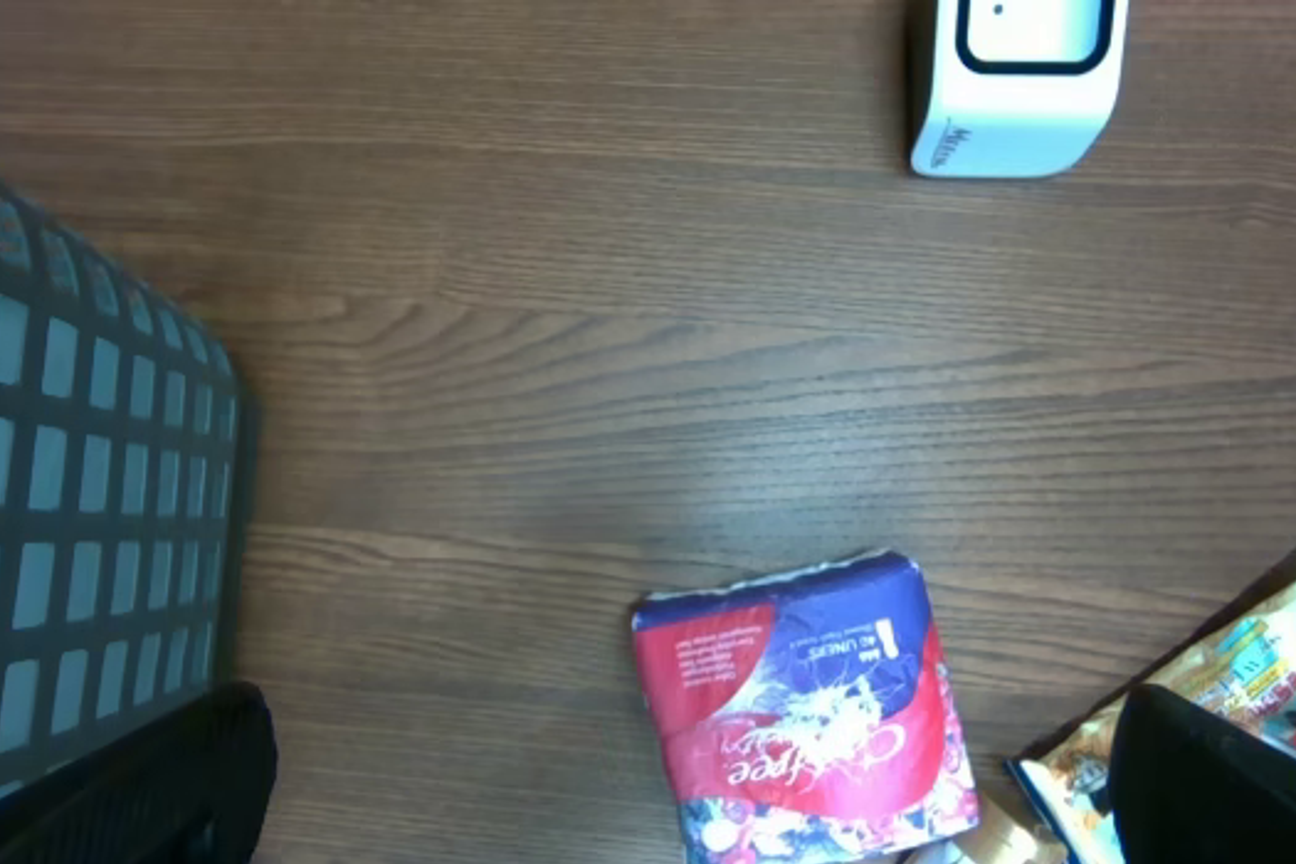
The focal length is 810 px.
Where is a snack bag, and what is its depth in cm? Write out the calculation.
Position in the image: (788, 657)
Endpoints: (662, 749), (946, 684)
Size in the image = √((946 - 662)² + (749 - 684)²) = 291 px
Physical size ≈ 12.9 cm
Distance = focal length × physical size / size in the image = 810 × 12.9 / 291 = 35.9 cm
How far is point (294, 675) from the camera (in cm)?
40.7
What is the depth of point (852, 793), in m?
0.344
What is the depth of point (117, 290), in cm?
29.3
